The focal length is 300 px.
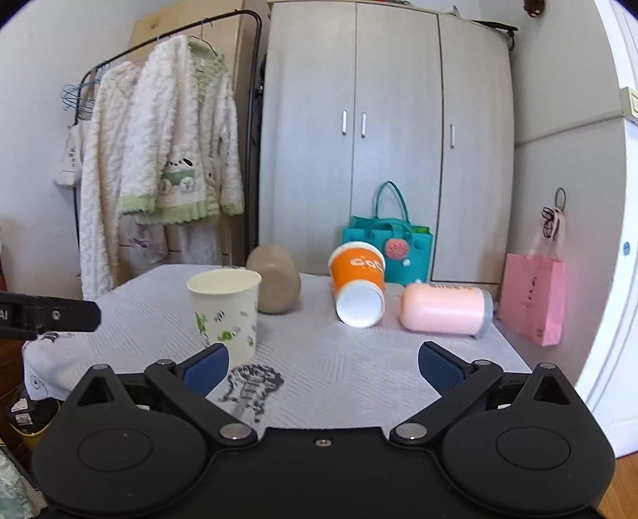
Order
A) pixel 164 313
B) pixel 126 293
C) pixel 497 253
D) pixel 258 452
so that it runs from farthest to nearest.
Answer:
pixel 497 253 > pixel 126 293 > pixel 164 313 > pixel 258 452

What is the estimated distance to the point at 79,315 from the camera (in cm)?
12.5

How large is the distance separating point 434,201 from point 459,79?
1.779ft

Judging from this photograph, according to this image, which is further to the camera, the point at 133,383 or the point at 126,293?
the point at 126,293

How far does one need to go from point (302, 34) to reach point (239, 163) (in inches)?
23.62

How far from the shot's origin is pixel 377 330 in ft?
1.14

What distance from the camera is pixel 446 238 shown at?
3.597 ft

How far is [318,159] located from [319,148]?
0.04 meters

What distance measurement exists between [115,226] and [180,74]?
0.55 metres

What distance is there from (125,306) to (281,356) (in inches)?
9.84

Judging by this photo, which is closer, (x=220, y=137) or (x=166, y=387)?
(x=166, y=387)

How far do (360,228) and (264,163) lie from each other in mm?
442

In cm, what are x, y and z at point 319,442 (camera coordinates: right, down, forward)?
(-0.1, 3.3, 5.3)

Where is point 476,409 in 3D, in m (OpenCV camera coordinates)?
(0.040, 0.034, 0.064)

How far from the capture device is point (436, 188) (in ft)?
3.42

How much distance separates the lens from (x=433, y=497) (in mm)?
36

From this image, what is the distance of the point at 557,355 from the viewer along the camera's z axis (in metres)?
0.68

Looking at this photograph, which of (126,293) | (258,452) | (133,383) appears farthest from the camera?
(126,293)

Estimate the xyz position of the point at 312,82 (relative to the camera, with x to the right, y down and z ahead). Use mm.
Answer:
(-36, -735, 940)

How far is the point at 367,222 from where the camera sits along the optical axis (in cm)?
100.8

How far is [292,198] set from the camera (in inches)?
42.43

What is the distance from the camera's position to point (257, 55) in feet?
3.17

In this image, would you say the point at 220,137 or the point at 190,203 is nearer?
the point at 190,203
